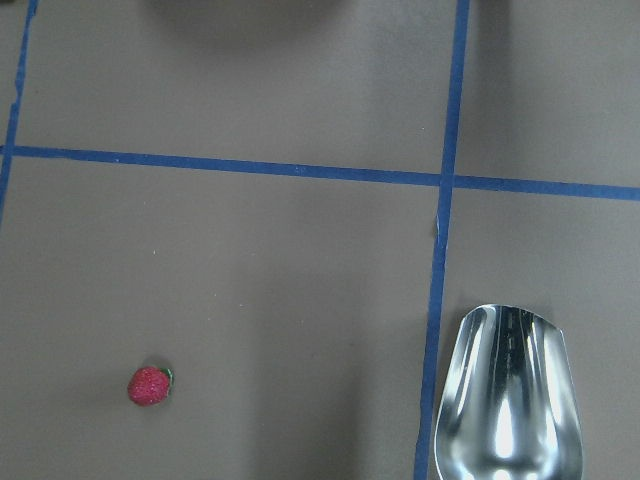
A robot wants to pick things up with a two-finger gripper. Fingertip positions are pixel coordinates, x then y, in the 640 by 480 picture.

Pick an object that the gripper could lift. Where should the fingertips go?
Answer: [[143, 353], [166, 413]]

